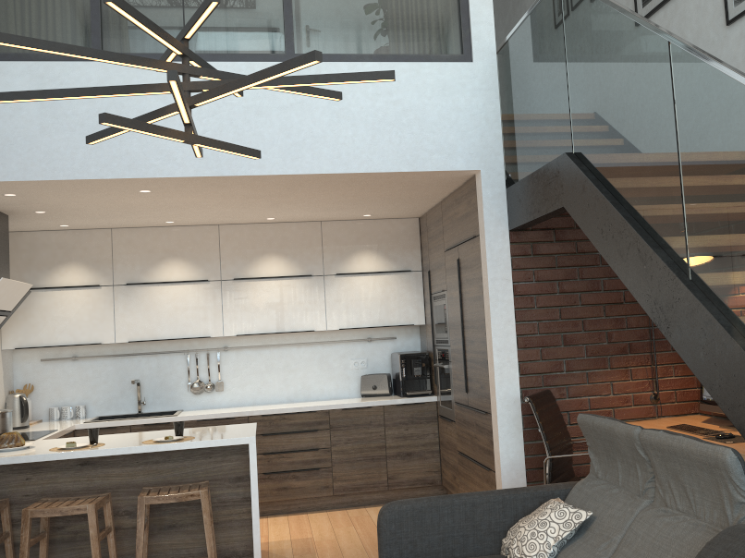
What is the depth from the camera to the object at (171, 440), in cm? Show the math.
Edge pixels: (142, 441), (194, 438)
Real size across the view ~ 30.7 cm
Apparent size = sqrt((194 - 142)**2 + (441 - 438)**2) = 52 px
Focal length ~ 820 px
Depth = focal length * real size / apparent size = 820 * 30.7 / 52 = 484.1 cm
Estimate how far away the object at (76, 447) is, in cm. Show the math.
Edge pixels: (50, 449), (103, 443)
Real size across the view ~ 31.8 cm
Apparent size = sqrt((103 - 50)**2 + (449 - 443)**2) = 53 px
Depth = focal length * real size / apparent size = 820 * 31.8 / 53 = 492.0 cm
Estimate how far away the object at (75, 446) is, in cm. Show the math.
Edge pixels: (58, 446), (89, 446)
Real size across the view ~ 18.0 cm
Apparent size = 89 - 58 = 31 px
Depth = focal length * real size / apparent size = 820 * 18.0 / 31 = 476.1 cm
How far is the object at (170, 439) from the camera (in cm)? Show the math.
Edge pixels: (152, 440), (184, 437)
Real size across the view ~ 18.6 cm
Apparent size = sqrt((184 - 152)**2 + (440 - 437)**2) = 32 px
Depth = focal length * real size / apparent size = 820 * 18.6 / 32 = 476.6 cm
